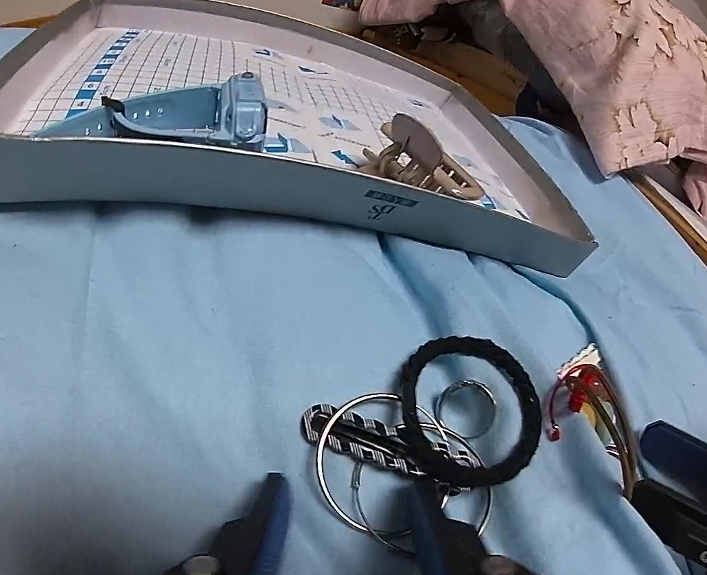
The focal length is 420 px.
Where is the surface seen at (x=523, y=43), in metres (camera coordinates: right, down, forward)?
(0.235, -0.364, 0.500)

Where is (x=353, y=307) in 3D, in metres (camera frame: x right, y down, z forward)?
(0.000, 0.007, 0.152)

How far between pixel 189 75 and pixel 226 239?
0.14 metres

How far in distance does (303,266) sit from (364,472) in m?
0.08

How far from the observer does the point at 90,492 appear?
0.235 ft

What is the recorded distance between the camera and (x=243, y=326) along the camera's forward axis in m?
0.13

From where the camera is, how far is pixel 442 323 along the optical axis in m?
0.16

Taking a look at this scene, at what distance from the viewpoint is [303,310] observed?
0.14 m

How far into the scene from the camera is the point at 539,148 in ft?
1.32

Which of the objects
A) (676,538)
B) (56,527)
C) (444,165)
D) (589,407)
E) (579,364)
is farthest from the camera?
(444,165)

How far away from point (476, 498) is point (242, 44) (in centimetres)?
34.8

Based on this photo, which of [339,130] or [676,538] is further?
[339,130]

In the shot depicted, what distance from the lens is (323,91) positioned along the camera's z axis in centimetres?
28.8

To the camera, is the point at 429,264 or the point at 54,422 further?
the point at 429,264

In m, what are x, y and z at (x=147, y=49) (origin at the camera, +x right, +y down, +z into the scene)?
(-0.137, -0.174, 0.235)

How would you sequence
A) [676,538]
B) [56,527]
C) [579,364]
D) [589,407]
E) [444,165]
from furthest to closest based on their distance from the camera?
1. [444,165]
2. [579,364]
3. [589,407]
4. [676,538]
5. [56,527]

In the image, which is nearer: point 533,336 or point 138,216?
point 138,216

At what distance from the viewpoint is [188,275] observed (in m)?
0.13

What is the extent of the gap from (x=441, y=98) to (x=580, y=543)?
40.4 centimetres

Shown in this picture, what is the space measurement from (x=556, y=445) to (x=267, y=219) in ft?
0.46

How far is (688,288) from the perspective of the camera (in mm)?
258

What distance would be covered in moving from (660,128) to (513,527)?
19.69 inches

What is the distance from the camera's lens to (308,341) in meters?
0.13
